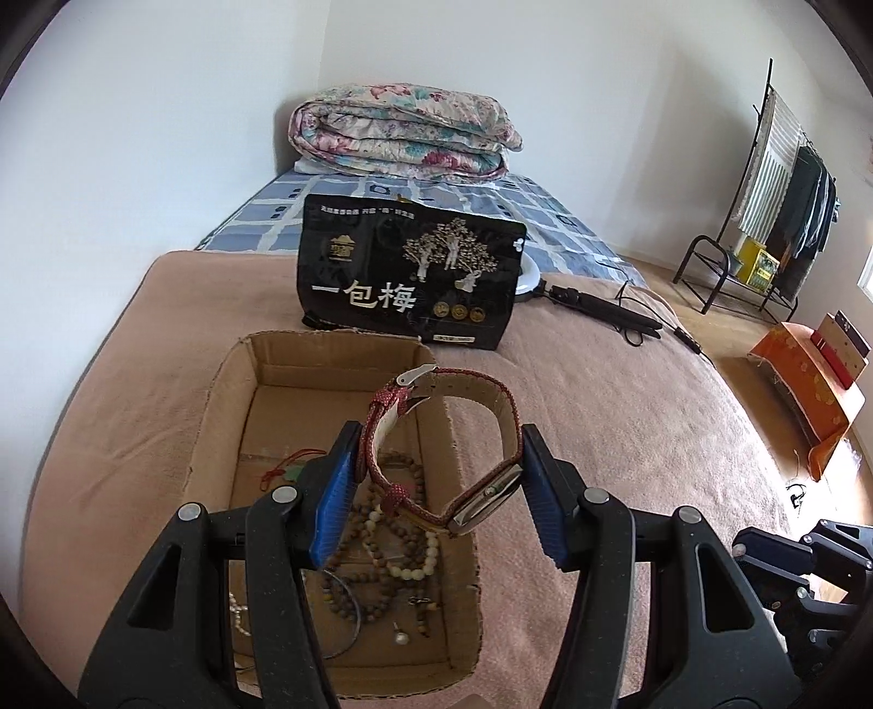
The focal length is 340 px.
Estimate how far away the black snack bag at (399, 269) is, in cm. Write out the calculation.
True size ≈ 23.5 cm
Edge pixels: (297, 256), (517, 285)
Apparent size = √((517 − 297)² + (285 − 256)²) = 222 px
Depth = focal length × true size / apparent size = 340 × 23.5 / 222 = 36.0 cm
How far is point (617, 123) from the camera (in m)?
1.26
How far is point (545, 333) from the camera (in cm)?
44.5
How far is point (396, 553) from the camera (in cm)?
20.2
